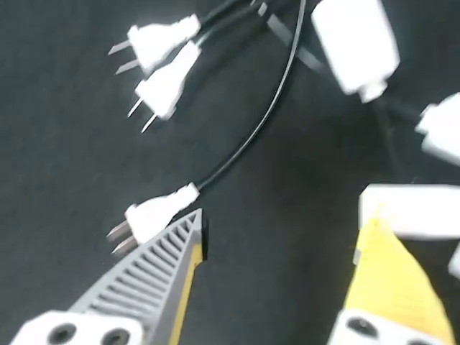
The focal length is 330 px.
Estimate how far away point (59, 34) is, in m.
0.20
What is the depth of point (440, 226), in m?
0.16
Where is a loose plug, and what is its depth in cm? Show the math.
Position in the image: (147, 218)
Edges: (122, 236), (191, 183)
Apparent size = √((191 - 122)² + (236 - 183)²) = 87 px
Real size ≈ 5.1 cm
Distance from the camera = focal length · real size / apparent size = 330 · 5.1 / 87 = 19.3 cm
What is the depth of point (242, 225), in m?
0.19
